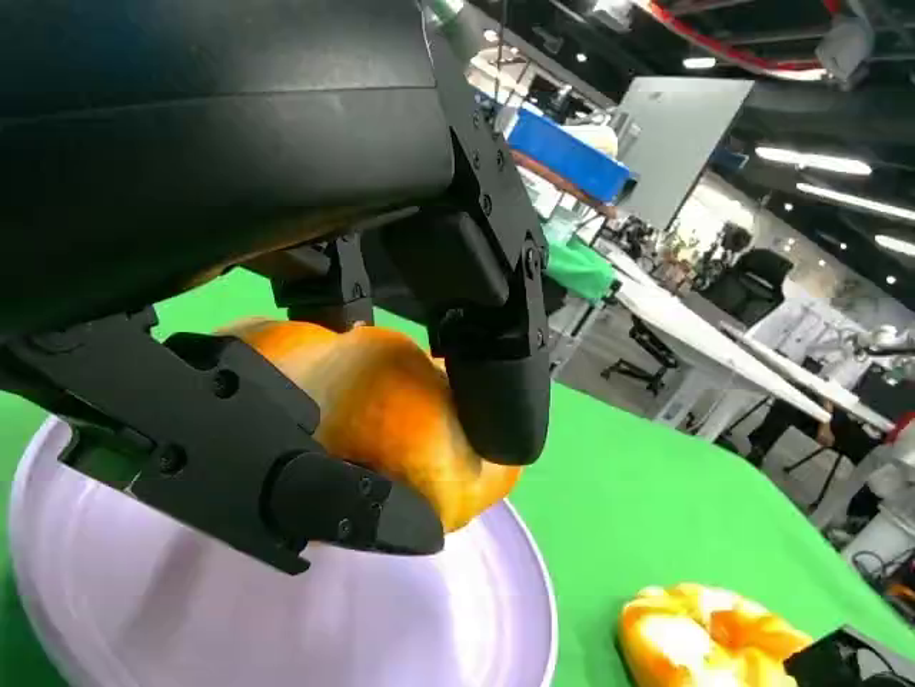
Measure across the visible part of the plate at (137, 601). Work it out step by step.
Real size ≈ 17.2 cm
Opposite edges: (10, 541), (555, 643)
Size in the image = √((555 - 10)² + (643 - 541)²) = 554 px
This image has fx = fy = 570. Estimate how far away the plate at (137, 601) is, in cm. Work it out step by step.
Distance = focal length · real size / size in the image = 570 · 17.2 / 554 = 17.7 cm
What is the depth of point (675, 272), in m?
5.584
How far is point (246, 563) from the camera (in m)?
0.196
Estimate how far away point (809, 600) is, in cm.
41.9
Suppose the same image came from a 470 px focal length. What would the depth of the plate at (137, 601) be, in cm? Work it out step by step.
Distance = focal length · real size / size in the image = 470 · 17.2 / 554 = 14.6 cm
